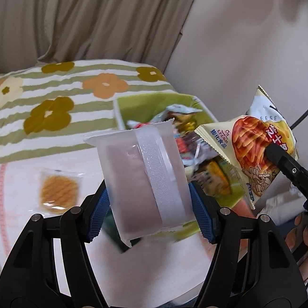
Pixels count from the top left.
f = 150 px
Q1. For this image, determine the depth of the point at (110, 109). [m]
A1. 0.720 m, roughly.

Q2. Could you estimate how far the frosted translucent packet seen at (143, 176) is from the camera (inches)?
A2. I'd estimate 3.9 in.

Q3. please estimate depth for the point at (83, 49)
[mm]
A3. 922 mm or so.

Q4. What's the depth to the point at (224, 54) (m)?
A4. 0.739 m from the camera.

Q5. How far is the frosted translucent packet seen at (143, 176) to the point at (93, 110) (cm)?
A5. approx 69.0 cm

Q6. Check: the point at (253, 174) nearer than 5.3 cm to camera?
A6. no

